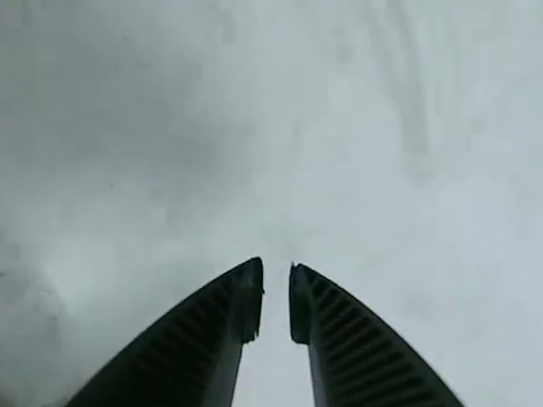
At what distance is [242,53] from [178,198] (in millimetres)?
48

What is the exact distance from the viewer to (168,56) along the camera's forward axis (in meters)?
0.15

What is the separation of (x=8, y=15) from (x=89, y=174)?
4.9cm

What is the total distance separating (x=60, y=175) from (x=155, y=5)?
58 millimetres

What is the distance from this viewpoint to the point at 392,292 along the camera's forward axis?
16.6 cm

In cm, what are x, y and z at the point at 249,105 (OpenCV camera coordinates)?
(-0.7, -2.9, 15.4)

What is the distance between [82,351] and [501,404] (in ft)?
0.48

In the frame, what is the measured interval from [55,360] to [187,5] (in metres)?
0.12

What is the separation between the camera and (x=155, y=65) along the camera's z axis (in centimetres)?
15.2

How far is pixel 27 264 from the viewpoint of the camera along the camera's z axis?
167 millimetres

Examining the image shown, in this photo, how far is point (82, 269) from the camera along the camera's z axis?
0.17 m

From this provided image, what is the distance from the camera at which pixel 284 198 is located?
0.16 metres

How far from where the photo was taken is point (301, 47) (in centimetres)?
14.9

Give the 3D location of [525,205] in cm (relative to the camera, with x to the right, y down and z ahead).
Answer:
(8.1, 0.0, 15.7)

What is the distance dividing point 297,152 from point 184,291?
0.193 ft

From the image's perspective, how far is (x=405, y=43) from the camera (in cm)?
14.8

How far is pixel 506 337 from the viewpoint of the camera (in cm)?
16.9

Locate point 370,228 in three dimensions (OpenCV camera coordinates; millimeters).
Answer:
(32, 8, 161)
